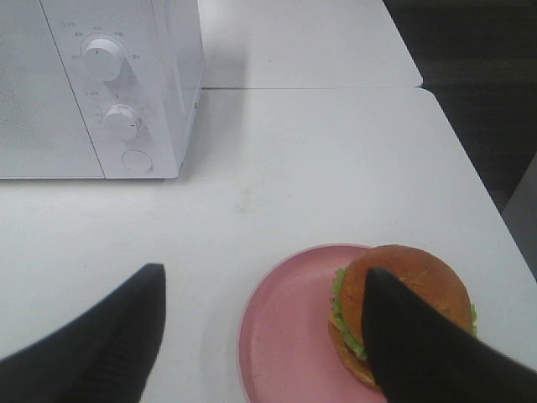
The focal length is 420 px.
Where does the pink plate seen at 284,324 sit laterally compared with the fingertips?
0.8 inches right
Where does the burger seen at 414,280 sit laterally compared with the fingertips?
4.5 inches right
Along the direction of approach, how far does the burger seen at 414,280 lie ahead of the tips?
6.8 inches
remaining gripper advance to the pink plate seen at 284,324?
9.0 inches
